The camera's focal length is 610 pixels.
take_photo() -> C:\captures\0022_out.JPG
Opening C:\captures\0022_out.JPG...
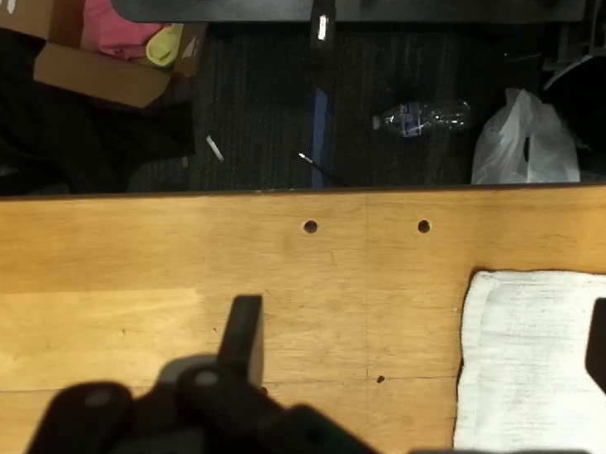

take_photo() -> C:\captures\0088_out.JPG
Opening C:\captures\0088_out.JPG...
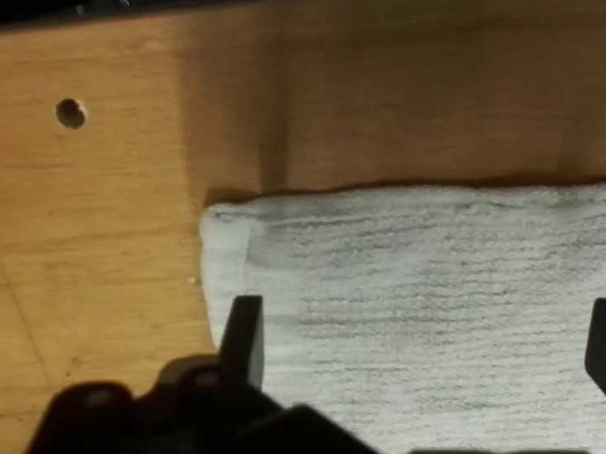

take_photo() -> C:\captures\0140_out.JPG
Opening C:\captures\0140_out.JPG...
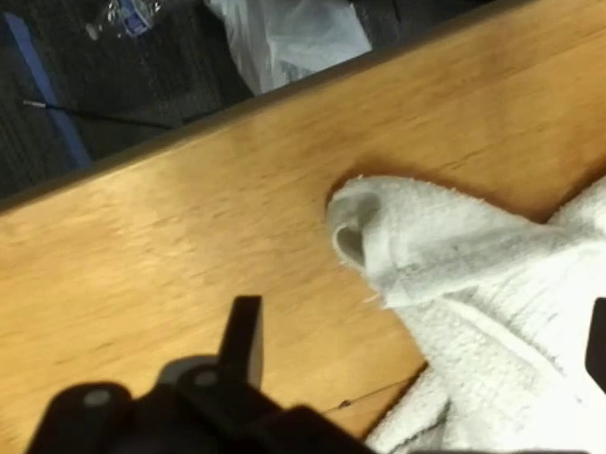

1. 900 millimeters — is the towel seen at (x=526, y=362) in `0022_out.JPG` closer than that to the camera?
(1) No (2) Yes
(2)
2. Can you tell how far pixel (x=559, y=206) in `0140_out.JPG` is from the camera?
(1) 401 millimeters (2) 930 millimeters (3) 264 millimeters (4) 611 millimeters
(3)
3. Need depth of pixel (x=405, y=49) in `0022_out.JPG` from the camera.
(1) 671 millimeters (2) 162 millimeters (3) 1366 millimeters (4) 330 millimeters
(3)
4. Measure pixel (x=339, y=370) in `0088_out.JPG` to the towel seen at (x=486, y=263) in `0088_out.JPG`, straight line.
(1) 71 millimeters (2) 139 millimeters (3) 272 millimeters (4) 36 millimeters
(1)
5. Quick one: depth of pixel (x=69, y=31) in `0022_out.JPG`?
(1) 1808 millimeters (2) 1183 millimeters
(2)
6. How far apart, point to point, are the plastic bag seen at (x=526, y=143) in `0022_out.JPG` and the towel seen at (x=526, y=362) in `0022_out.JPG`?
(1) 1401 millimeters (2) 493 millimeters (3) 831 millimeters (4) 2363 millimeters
(3)
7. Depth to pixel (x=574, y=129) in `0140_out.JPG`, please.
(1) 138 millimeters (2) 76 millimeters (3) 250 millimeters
(3)
